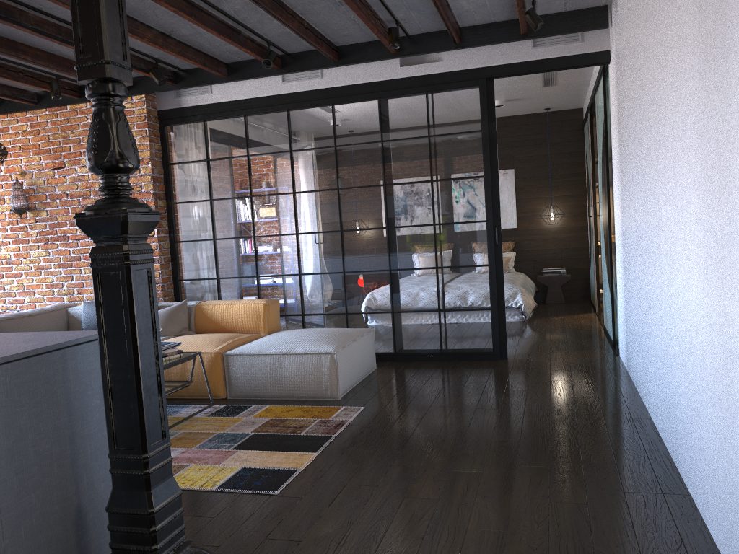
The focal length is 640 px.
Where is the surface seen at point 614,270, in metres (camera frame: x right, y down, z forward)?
(2.18, -0.10, 5.69)

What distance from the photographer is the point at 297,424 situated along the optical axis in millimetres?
3926

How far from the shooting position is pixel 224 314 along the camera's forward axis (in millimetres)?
5499

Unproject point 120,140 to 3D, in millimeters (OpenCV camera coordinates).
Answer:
(-796, -450, 2043)

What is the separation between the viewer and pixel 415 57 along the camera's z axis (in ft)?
18.0

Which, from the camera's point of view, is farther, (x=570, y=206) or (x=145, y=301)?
(x=570, y=206)

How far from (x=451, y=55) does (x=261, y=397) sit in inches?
125

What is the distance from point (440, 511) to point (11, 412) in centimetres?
162

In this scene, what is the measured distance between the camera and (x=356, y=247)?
5.72 m

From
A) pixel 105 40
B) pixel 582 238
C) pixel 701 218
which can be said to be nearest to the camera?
pixel 105 40

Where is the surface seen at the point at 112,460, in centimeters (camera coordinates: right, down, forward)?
(-85, 59, 211)

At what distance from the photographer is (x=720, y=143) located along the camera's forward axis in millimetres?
1921

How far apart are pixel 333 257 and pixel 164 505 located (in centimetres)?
380

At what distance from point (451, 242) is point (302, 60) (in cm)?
201

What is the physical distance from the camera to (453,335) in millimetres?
5554

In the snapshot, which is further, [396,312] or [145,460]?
[396,312]

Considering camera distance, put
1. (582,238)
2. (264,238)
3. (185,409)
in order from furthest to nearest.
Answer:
(582,238) > (264,238) > (185,409)

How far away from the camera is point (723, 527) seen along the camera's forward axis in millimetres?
2094

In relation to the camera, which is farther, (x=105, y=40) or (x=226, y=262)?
(x=226, y=262)

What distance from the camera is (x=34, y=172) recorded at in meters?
6.36

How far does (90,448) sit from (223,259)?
3.90 m

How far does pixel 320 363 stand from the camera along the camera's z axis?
4.48m

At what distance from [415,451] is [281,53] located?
3.67 meters
